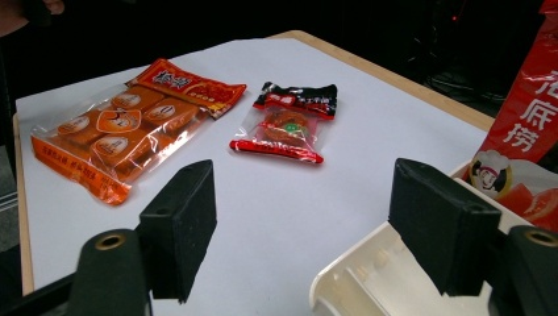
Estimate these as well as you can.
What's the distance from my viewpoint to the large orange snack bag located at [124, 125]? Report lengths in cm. ~36.2 centimetres
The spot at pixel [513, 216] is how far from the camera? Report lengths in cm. ~21.4 centimetres
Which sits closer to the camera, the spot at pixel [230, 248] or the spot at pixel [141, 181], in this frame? the spot at pixel [230, 248]
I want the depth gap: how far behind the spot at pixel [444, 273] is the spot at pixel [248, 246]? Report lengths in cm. ~18.8 centimetres
